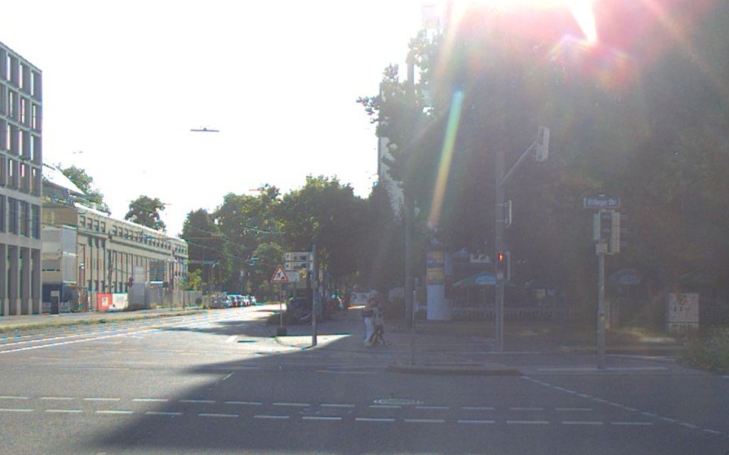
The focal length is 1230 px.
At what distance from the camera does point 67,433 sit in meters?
13.9

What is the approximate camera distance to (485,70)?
154ft

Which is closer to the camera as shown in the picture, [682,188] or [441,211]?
[682,188]

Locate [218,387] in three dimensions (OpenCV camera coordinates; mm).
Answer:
(-2497, 2601, 20926)

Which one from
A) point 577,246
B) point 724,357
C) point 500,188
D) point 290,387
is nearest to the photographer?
point 290,387

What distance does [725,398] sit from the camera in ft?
63.4

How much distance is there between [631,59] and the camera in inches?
1707

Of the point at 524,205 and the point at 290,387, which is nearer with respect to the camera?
the point at 290,387

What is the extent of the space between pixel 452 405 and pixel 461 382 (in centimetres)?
399

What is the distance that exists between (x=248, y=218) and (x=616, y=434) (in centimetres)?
6541

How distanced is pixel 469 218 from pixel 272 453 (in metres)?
34.1

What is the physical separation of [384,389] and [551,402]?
3.10 m

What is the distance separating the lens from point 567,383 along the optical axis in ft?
72.6

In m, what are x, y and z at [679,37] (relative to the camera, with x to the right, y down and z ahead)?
(10.99, -6.32, 42.88)

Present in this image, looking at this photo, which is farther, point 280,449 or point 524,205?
point 524,205

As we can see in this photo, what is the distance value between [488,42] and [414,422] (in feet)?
112

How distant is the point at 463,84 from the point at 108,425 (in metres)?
42.8

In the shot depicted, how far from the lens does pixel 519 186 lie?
46287 mm

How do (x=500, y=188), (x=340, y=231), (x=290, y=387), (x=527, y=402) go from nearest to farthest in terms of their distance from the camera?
1. (x=527, y=402)
2. (x=290, y=387)
3. (x=500, y=188)
4. (x=340, y=231)

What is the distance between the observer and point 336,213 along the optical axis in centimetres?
7535

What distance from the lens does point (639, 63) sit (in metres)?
42.8

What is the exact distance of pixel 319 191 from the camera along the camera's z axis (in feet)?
251

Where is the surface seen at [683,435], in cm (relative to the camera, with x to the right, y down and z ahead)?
(386, 240, 1465)
